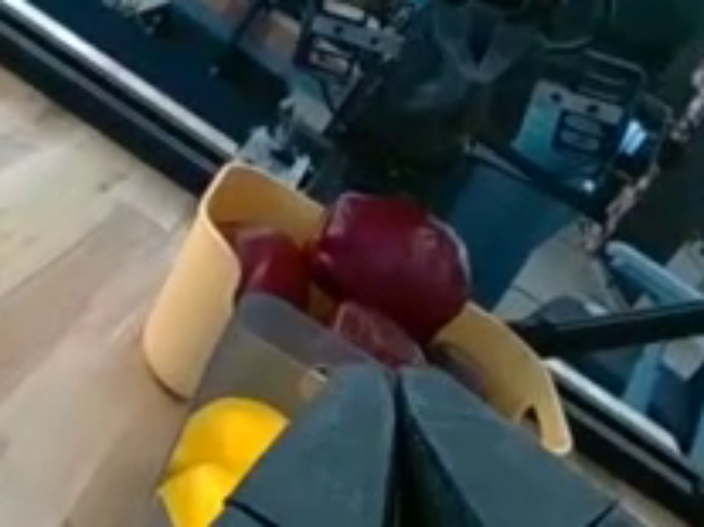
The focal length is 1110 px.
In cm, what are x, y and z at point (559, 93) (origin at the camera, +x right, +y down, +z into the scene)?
(11.0, -9.1, 59.2)

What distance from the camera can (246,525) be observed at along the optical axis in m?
0.072

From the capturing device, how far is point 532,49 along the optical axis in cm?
57.4

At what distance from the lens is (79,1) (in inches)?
67.36

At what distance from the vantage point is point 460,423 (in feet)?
0.300

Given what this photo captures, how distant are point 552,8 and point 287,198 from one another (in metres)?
0.171

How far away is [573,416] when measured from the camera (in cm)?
79.6

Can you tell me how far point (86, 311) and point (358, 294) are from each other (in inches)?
5.24

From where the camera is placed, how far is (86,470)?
16.43 inches

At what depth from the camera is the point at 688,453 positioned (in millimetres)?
865

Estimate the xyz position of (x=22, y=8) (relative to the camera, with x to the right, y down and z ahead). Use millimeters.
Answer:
(-256, -197, 835)

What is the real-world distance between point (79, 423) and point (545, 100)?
0.303 m

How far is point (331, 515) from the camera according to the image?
74 millimetres

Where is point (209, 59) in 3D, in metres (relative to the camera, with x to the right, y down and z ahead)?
(-0.239, -0.340, 1.816)

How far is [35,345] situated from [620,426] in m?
0.506

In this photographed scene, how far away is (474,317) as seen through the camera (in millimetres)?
590
